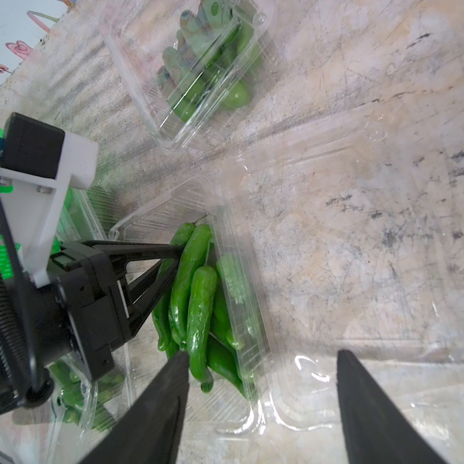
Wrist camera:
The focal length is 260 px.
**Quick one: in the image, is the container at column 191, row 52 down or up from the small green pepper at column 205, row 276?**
up

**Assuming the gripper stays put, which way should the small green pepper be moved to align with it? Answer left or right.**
right

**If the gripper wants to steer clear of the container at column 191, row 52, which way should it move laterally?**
right

